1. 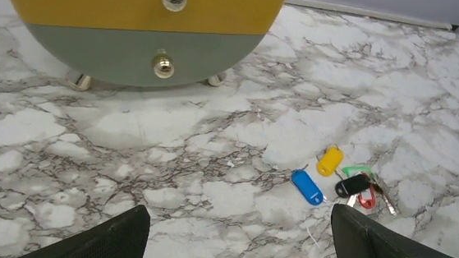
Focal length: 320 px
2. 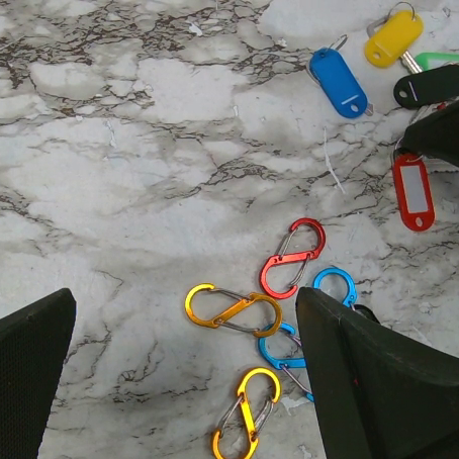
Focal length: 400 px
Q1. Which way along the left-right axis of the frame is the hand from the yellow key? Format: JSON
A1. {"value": "left"}

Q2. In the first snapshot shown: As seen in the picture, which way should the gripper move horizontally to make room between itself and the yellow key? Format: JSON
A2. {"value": "left"}

